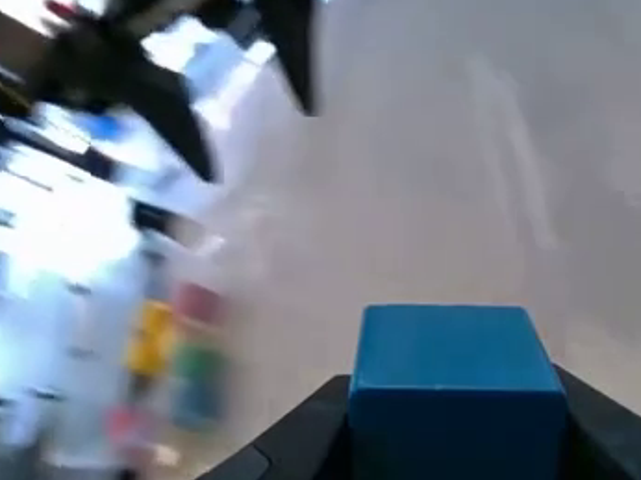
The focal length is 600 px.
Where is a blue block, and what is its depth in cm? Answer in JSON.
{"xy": [458, 404], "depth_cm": 8.1}
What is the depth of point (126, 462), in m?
0.494
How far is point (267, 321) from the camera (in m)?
0.515
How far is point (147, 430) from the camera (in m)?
0.489
